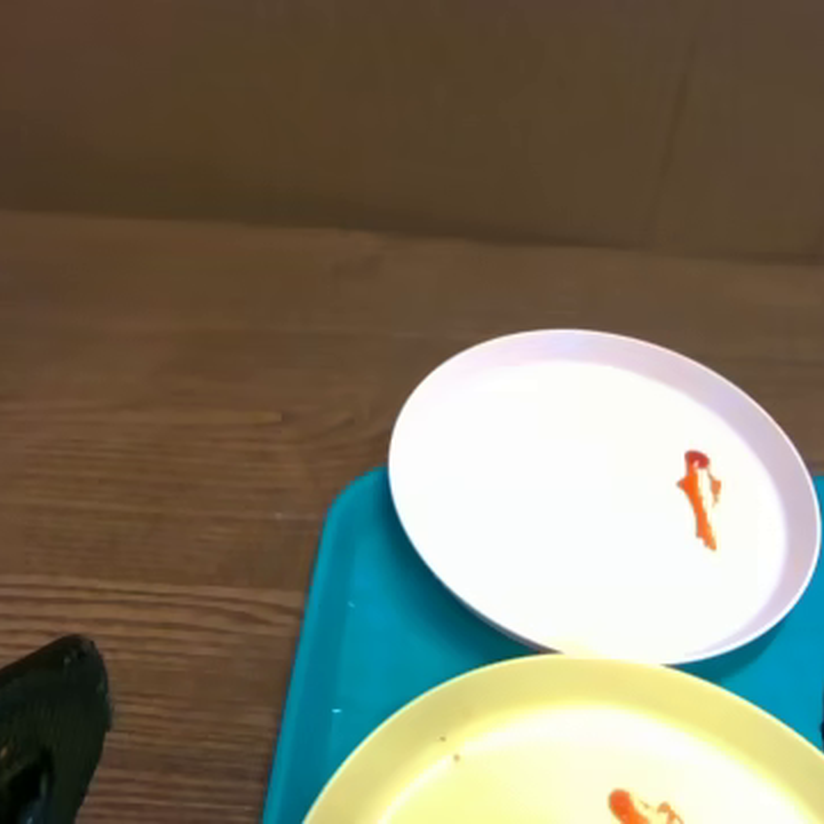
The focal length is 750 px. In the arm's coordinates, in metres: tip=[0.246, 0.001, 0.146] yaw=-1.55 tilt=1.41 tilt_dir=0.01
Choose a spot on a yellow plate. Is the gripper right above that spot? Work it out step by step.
Yellow plate: pixel (532, 756)
Where the gripper would land: below the image
Offset right in the image ≈ 0.035 m
Offset up in the image ≈ 0.075 m
Image right, in the arm's axes = (cos(yaw), sin(yaw)) = (cos(-1.55), sin(-1.55)) = (0.021, -1.000)
Image up, in the arm's axes = (-sin(yaw), cos(yaw)) = (1.000, 0.021)
Move = offset right * image right + offset up * image up = 0.035 * (0.021, -1.000) + 0.075 * (1.000, 0.021) = (0.076, -0.033) m
Target = tip + move = (0.246, 0.001) + (0.076, -0.033) = (0.322, -0.032) m
Distance to move = sqrt(0.076^2 + (-0.033)^2) = 0.083 m
Lined up (within 0.02 m)? 0.083 >= 0.02, so no
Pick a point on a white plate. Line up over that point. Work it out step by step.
White plate: pixel (580, 495)
Where the gripper would land: below the image
Offset right in the image ≈ 0.063 m
Offset up in the image ≈ 0.197 m
Image right, in the arm's axes = (cos(yaw), sin(yaw)) = (cos(-1.55), sin(-1.55)) = (0.021, -1.000)
Image up, in the arm's axes = (-sin(yaw), cos(yaw)) = (1.000, 0.021)
Move = offset right * image right + offset up * image up = 0.063 * (0.021, -1.000) + 0.197 * (1.000, 0.021) = (0.198, -0.059) m
Target = tip + move = (0.246, 0.001) + (0.198, -0.059) = (0.444, -0.058) m
Distance to move = sqrt(0.198^2 + (-0.059)^2) = 0.207 m
Lined up to begin with (within 0.02 m)? 0.207 >= 0.02, so no
